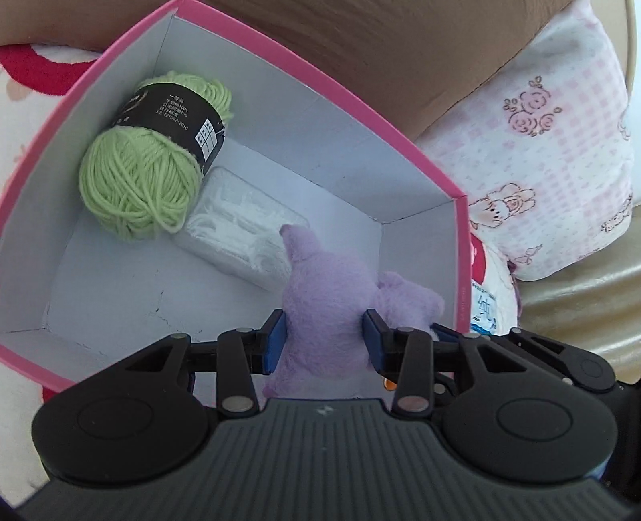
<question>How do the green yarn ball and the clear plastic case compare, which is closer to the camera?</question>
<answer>green yarn ball</answer>
